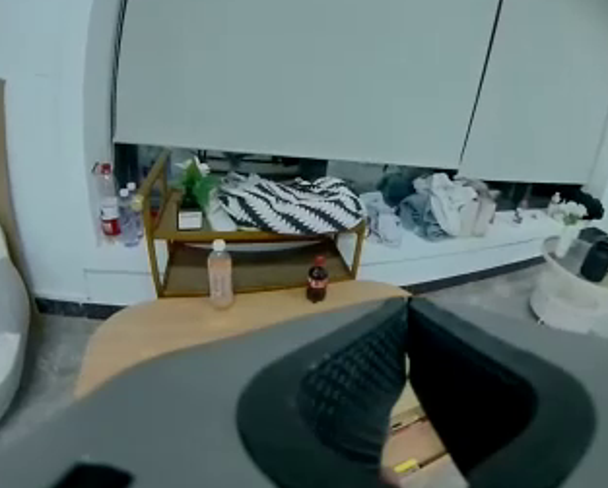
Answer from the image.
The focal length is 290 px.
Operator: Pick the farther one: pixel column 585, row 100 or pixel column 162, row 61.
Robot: Pixel column 585, row 100.
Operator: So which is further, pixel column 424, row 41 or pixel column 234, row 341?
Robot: Pixel column 424, row 41.
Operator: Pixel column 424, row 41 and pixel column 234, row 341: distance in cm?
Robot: Roughly 149.1 centimetres.
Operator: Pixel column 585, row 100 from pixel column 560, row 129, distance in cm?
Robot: Roughly 40.6 centimetres.
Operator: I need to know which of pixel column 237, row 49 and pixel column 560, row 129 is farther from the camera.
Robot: Pixel column 560, row 129.
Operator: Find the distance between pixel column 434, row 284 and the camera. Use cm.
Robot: Roughly 171.9 centimetres.
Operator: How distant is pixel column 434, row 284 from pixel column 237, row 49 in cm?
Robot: Roughly 163.3 centimetres.
